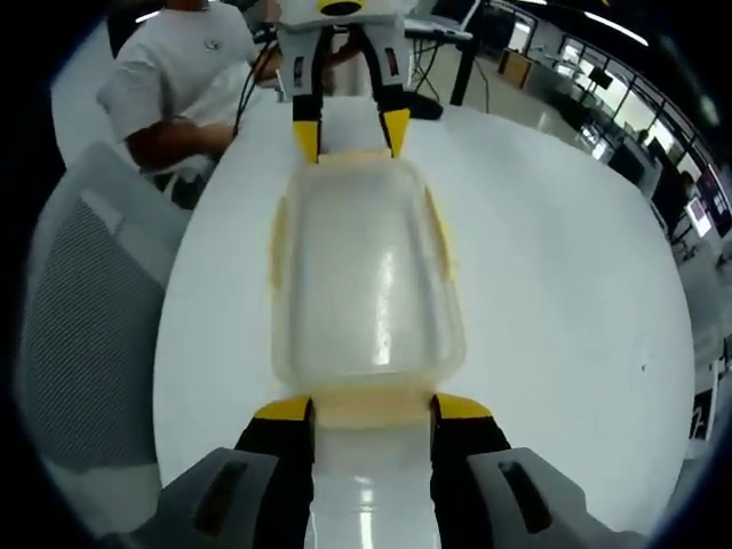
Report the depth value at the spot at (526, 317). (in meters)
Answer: about 0.187 m
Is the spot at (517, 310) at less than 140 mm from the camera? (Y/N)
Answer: N
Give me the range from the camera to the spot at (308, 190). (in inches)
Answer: about 9.0 in
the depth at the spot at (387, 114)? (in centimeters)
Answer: about 15.9 cm
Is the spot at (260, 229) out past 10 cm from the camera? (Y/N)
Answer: Y
